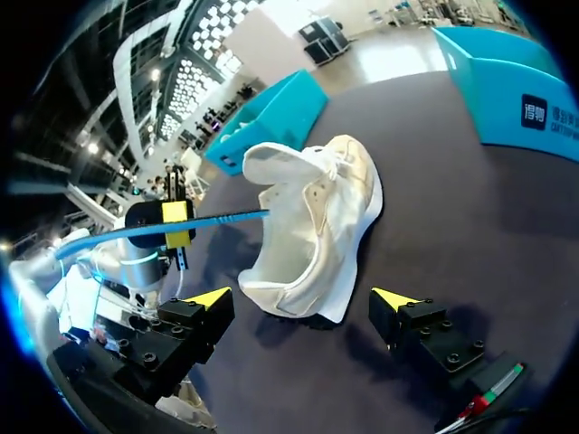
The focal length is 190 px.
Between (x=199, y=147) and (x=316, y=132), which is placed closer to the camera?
(x=316, y=132)

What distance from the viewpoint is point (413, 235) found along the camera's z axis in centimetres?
20.3

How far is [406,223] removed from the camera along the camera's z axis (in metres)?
0.216

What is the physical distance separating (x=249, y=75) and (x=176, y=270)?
6.874 m

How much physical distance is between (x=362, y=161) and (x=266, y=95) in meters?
0.572

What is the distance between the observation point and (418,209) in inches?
8.39

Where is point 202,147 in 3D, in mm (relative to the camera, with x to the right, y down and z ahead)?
(-3511, -2616, 5669)

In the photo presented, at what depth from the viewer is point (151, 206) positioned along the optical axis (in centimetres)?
20.1

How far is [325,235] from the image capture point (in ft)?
0.577

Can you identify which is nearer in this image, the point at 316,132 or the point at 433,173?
the point at 433,173

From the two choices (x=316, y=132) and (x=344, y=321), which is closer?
(x=344, y=321)

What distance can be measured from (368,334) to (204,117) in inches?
292.41

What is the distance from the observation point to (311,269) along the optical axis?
16.7cm

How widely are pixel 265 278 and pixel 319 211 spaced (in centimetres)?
9.0

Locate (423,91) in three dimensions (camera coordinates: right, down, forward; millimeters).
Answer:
(281, -301, 294)

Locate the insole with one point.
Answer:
(225,217)

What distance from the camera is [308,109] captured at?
475 mm

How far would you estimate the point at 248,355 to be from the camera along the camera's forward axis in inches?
10.01
